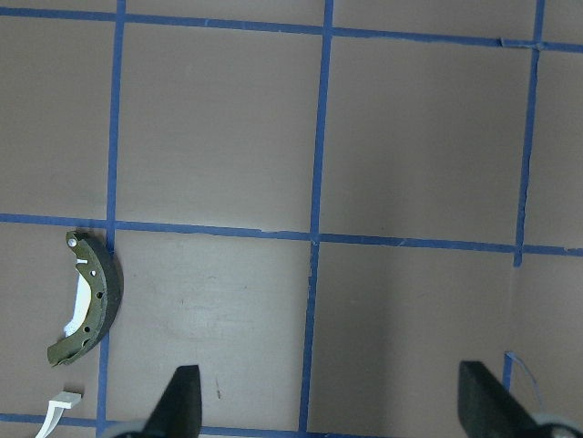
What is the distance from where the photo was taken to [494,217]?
19.55 inches

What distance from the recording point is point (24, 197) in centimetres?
49.1

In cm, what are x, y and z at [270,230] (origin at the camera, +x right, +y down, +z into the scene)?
(-3.0, 1.4, 49.5)

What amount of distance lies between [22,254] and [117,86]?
226 millimetres

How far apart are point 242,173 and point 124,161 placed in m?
0.138

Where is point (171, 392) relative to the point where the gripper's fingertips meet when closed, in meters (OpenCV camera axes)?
(-0.049, -0.007, -0.036)

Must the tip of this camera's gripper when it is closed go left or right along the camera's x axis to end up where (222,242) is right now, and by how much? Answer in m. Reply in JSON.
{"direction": "left", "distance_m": 0.097}

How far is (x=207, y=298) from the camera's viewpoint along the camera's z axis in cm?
49.8

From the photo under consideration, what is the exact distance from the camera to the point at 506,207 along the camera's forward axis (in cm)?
49.6

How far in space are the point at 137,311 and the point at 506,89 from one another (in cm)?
50.5

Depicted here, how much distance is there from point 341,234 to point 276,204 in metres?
0.083

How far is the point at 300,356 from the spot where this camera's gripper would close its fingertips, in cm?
35.7

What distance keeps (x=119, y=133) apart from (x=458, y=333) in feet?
1.519

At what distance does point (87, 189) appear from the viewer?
0.491m

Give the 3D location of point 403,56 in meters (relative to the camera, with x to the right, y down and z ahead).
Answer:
(0.124, -0.187, 0.488)

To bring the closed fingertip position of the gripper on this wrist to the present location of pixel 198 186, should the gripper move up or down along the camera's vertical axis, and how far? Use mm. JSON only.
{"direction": "up", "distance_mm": 95}

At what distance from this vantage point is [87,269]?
0.473 m

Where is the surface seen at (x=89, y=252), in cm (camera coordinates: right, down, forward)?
(-23.0, 3.8, 47.1)

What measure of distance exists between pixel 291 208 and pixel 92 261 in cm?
23.2

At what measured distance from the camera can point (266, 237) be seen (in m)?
0.495

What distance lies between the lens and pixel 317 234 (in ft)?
1.626

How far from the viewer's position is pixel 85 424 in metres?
0.503
